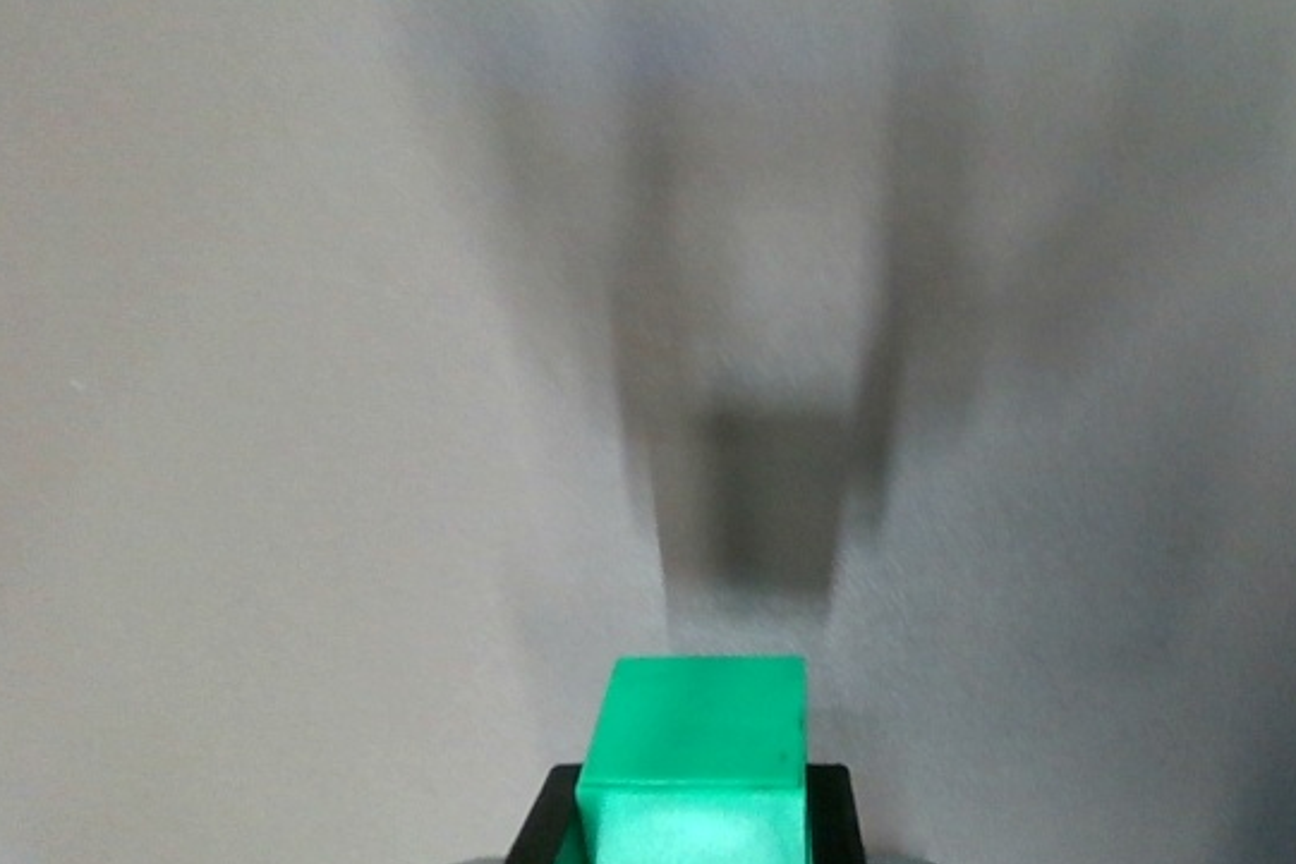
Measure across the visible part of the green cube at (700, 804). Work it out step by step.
Real size ≈ 3.5 cm
Edge pixels: (578, 804), (806, 804)
Size in pixels = 806 − 578 = 228 px
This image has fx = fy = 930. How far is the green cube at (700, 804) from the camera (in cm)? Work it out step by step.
Depth = focal length × real size ÷ size in pixels = 930 × 3.5 ÷ 228 = 14.3 cm
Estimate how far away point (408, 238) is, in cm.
17.1
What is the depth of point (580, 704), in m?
0.22
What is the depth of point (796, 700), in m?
0.16
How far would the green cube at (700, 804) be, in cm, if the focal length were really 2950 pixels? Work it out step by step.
Depth = focal length × real size ÷ size in pixels = 2950 × 3.5 ÷ 228 = 45.3 cm
